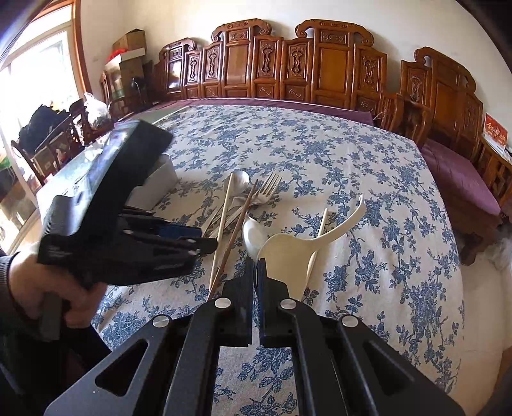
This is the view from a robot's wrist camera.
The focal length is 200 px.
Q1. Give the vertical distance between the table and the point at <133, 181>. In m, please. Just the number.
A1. 0.154

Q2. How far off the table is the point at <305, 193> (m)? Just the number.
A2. 0.000

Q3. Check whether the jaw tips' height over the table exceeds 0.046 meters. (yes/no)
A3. Yes.

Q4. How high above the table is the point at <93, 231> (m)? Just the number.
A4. 0.145

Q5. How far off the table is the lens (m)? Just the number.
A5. 0.207

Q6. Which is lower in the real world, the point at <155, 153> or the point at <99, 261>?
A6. point at <99, 261>

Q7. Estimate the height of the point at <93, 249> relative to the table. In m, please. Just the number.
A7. 0.137

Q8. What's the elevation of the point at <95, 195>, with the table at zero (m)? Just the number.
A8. 0.161

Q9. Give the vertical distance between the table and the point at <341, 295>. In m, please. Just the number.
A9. 0.000

